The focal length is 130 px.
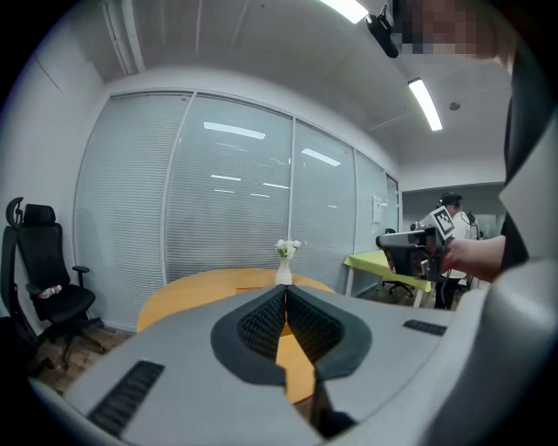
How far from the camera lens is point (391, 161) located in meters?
2.462

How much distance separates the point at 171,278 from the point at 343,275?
197.6cm

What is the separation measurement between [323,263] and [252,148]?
1.476m

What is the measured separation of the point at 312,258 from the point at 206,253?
3.529 ft

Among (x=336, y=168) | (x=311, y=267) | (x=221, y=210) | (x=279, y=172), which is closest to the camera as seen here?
(x=221, y=210)

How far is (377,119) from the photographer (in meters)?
2.183

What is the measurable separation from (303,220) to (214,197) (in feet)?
2.921

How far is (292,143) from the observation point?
1.297 m

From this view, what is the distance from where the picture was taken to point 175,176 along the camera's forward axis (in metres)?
0.875

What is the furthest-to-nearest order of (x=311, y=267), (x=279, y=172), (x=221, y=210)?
1. (x=311, y=267)
2. (x=279, y=172)
3. (x=221, y=210)

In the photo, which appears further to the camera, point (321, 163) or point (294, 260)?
point (321, 163)

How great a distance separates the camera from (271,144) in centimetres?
120.9

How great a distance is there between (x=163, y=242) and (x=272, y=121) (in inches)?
60.77

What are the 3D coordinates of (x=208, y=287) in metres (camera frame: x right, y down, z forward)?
(-0.428, 0.394, 0.691)

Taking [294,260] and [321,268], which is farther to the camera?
[321,268]

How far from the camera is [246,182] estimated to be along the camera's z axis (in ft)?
3.676

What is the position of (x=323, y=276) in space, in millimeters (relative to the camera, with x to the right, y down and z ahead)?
(527, 668, 1497)

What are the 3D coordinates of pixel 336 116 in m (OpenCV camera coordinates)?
(0.900, -1.671, 1.647)

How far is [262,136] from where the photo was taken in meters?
1.172

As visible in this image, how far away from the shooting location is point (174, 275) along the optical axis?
34.75 inches

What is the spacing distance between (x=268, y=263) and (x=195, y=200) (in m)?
0.844

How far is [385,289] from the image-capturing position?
1.925m

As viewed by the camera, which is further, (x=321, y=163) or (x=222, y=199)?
(x=321, y=163)
